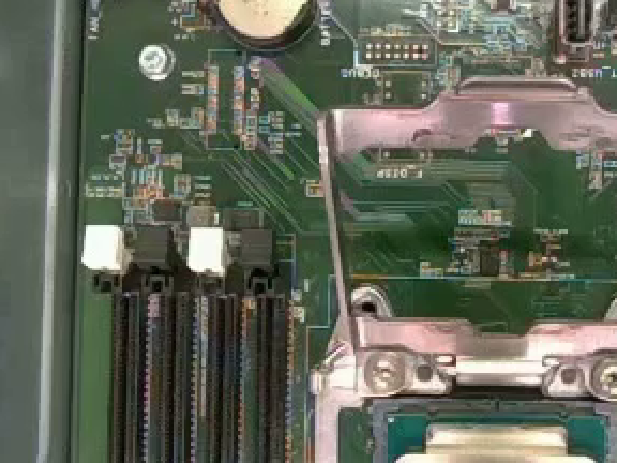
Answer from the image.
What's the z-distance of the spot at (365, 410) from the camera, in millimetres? It's roughly 178 millimetres from the lens.
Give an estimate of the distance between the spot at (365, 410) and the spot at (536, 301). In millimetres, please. I'd say 42 millimetres.
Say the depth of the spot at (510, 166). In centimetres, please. It's 17.5 centimetres away.
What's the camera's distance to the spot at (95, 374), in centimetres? 18.8 centimetres, roughly.
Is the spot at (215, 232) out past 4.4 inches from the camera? Yes.
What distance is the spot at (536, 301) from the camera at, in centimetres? Maybe 17.4 centimetres.
